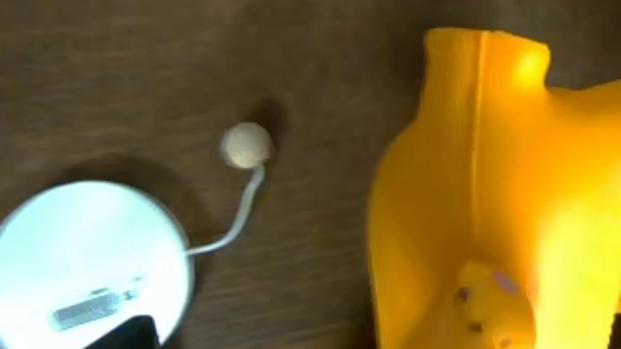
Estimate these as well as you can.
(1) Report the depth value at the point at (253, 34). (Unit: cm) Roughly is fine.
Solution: ~18 cm
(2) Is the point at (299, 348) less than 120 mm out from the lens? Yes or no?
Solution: No
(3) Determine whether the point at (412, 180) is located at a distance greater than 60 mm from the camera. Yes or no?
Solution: Yes
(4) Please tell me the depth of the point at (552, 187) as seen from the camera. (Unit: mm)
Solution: ~109 mm
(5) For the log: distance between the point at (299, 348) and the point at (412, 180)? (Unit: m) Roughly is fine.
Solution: ~0.08 m
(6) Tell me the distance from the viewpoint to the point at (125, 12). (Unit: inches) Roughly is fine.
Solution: ~7 in
